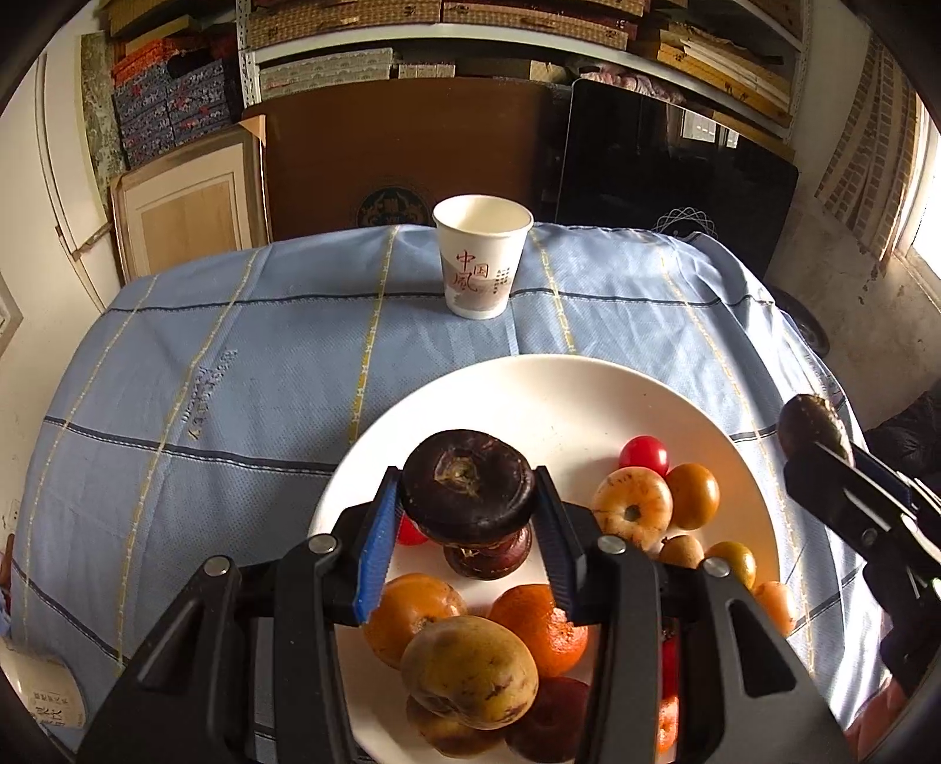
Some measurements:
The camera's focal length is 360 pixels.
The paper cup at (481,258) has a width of 60 millimetres.
